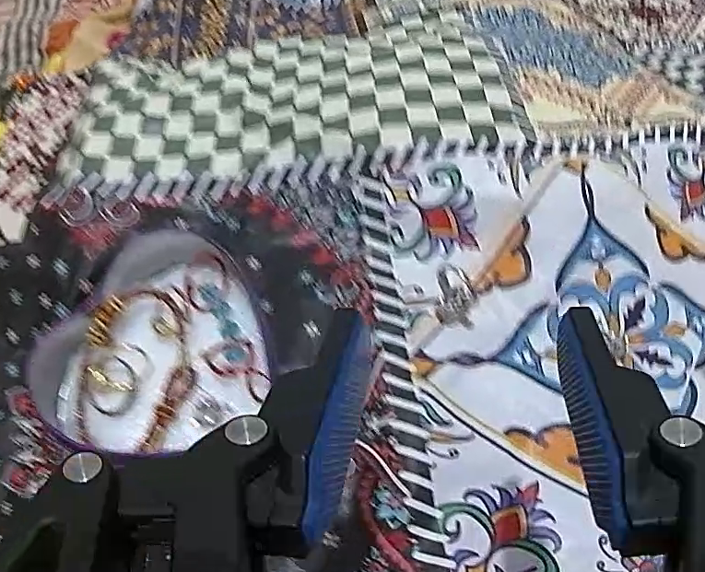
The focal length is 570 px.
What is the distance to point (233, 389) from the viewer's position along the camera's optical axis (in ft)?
0.648

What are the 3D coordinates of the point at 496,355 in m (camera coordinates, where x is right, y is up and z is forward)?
(0.058, -0.029, 0.228)

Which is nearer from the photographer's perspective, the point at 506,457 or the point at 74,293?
the point at 506,457

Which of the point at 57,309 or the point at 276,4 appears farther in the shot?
the point at 276,4

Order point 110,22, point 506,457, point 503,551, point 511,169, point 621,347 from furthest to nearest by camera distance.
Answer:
point 110,22 → point 511,169 → point 621,347 → point 506,457 → point 503,551

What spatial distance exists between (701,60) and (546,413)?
0.356 m

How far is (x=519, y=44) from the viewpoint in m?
0.328

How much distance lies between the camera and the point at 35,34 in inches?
28.80

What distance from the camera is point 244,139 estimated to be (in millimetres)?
287

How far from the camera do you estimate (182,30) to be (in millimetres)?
440

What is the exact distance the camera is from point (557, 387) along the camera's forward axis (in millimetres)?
219

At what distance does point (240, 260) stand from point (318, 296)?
0.136 ft

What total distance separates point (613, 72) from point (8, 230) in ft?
1.245

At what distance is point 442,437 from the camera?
0.206 meters

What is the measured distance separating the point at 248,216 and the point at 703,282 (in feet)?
0.742

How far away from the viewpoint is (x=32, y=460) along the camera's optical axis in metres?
0.220

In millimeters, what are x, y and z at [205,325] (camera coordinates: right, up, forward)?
(-56, -16, 211)

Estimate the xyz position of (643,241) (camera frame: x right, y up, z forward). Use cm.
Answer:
(13.9, 1.8, 24.6)

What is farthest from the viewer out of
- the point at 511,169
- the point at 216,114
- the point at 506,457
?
the point at 216,114

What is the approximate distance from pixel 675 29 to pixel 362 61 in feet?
1.349

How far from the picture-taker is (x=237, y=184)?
276 millimetres

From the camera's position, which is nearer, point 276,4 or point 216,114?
point 216,114

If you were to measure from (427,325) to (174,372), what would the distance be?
0.104 meters
